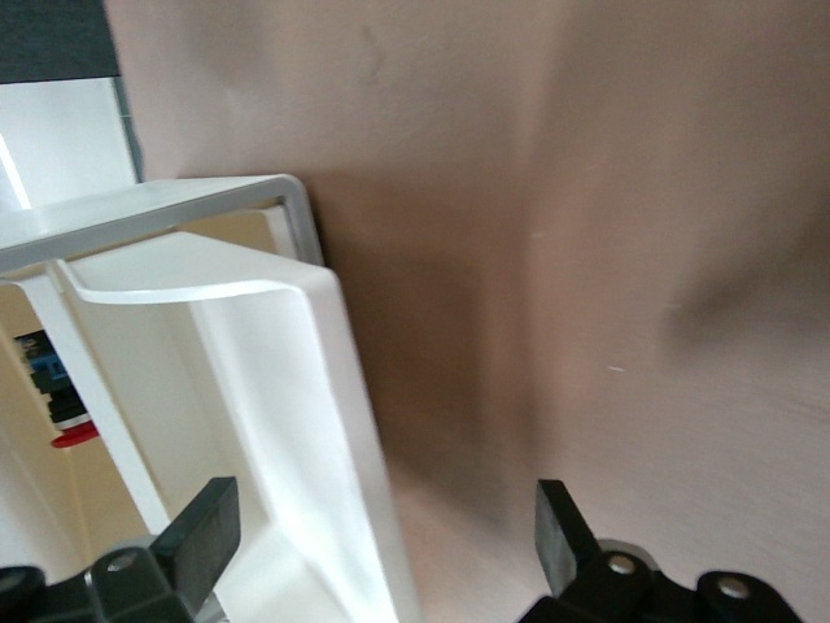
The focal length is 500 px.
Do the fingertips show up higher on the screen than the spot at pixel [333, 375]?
no
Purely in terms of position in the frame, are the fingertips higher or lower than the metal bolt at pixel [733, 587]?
higher
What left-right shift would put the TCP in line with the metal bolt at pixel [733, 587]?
2.8 inches to the right
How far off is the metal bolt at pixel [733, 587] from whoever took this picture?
3.8 inches
